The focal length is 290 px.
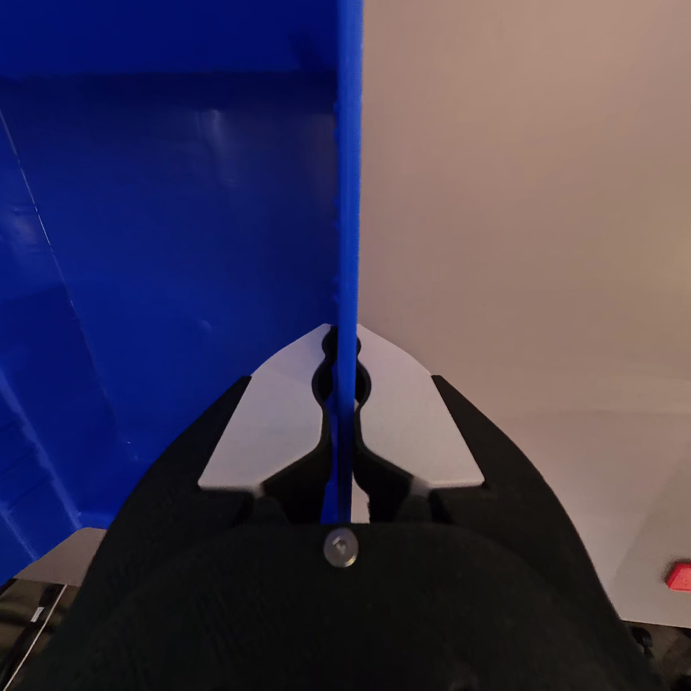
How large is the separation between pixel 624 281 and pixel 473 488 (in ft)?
0.54

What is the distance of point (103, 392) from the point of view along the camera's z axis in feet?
0.72

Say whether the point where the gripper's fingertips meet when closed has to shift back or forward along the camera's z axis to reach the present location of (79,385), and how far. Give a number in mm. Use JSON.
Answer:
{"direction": "forward", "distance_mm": 57}

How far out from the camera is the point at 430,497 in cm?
6.2

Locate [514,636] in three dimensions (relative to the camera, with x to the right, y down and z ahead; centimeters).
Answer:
(2.4, 4.1, 4.1)

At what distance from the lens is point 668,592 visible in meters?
0.29

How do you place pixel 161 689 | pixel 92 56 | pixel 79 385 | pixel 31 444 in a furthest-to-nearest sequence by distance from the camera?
pixel 79 385, pixel 31 444, pixel 92 56, pixel 161 689

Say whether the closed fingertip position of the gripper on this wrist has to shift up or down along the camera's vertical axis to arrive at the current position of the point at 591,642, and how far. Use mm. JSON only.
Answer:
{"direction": "down", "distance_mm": 48}

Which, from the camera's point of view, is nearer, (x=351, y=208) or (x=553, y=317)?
(x=351, y=208)

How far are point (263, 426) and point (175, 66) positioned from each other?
168 mm

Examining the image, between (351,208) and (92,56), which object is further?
(92,56)

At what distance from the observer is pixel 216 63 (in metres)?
0.13

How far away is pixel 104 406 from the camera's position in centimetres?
22.1

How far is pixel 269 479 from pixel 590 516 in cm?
27.9

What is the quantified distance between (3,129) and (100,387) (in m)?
0.16

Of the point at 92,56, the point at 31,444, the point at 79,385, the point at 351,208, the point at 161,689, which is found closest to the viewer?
the point at 161,689

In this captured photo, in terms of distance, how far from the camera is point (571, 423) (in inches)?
7.60

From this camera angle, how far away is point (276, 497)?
66mm

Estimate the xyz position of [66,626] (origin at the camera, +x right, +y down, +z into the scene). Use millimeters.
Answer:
(-43, 44, 45)

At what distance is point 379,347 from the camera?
11.1 centimetres

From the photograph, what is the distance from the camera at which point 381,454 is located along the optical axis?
0.232 ft

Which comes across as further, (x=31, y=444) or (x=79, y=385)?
(x=79, y=385)

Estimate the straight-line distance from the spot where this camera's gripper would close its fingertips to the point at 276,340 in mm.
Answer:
66

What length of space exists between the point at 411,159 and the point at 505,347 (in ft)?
0.39

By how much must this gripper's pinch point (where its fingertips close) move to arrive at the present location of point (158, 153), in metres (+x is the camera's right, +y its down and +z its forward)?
(-0.098, -0.095, 0.008)

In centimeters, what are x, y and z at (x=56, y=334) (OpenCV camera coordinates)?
(-18.6, -0.7, 18.7)

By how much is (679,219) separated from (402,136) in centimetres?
14.1
